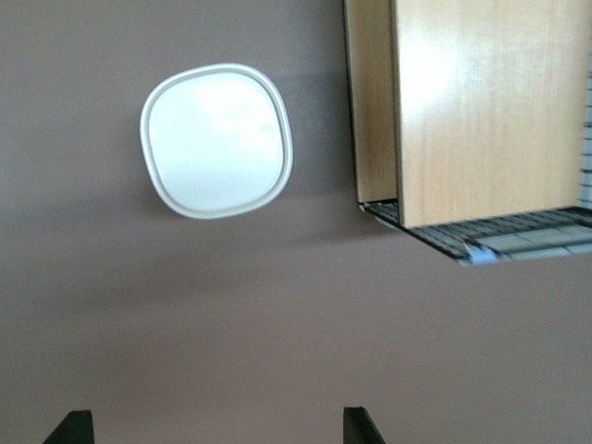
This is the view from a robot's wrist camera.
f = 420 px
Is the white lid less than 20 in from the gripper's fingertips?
yes

